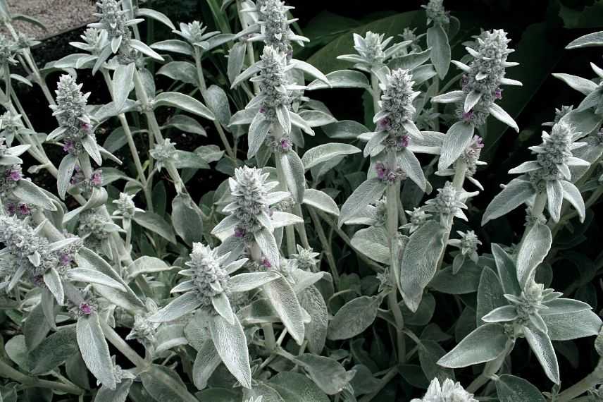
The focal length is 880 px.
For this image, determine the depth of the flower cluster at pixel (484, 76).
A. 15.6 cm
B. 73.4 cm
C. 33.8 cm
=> B
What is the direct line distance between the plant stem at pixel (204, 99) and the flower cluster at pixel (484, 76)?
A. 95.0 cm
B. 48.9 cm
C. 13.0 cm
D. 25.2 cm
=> B
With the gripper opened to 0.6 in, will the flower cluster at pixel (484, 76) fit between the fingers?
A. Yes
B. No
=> B
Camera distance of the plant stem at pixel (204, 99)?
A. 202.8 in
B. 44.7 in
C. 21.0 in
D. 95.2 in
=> B
